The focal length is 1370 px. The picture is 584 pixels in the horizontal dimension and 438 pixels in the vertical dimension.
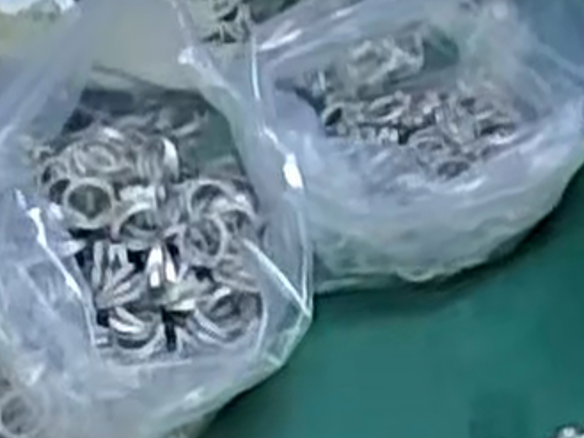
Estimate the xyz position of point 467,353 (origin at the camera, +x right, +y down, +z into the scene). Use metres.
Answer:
(0.064, 0.049, 0.503)

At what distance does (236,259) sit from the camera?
46.3 centimetres

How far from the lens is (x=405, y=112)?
0.581m

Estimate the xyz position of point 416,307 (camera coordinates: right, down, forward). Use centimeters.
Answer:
(4.7, 3.4, 52.3)

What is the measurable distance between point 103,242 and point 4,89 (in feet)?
0.505

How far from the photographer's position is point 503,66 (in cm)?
58.4

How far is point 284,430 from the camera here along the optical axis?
48.2 centimetres

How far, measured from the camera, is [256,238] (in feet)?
1.530

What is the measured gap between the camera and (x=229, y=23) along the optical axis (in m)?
0.696

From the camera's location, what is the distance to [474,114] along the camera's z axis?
574mm

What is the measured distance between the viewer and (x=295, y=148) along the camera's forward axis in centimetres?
48.1

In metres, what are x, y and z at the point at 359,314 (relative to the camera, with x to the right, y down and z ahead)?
(0.026, 0.036, 0.524)

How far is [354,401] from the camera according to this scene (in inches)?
19.34
